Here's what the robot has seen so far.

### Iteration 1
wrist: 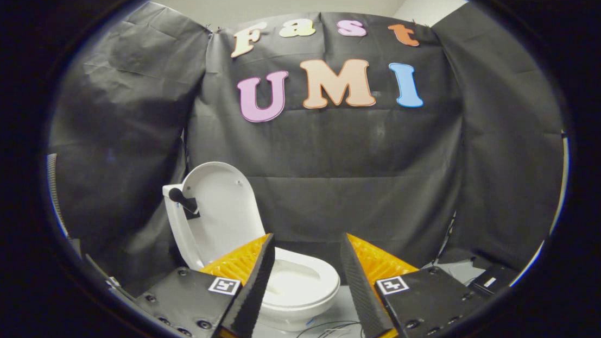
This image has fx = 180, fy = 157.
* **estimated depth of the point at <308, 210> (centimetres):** 87.2
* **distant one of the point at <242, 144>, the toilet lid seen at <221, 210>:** point at <242, 144>

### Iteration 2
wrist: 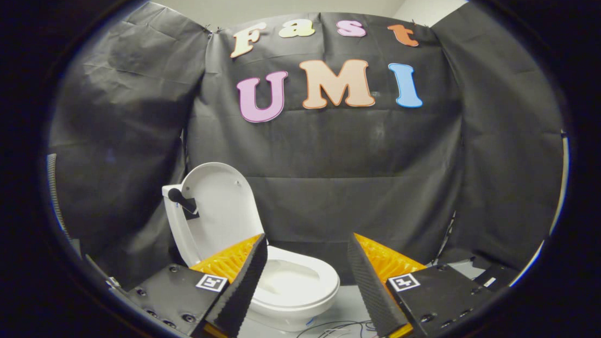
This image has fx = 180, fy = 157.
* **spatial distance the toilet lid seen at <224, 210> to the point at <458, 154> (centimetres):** 117.4
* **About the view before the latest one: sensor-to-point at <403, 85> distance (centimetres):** 68.2
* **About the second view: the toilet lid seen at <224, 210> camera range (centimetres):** 61.2
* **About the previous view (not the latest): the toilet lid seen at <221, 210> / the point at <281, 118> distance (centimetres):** 56.5
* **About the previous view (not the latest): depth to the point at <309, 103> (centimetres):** 78.4
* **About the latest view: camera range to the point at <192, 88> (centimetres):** 85.2
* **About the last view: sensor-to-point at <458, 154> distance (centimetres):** 67.8
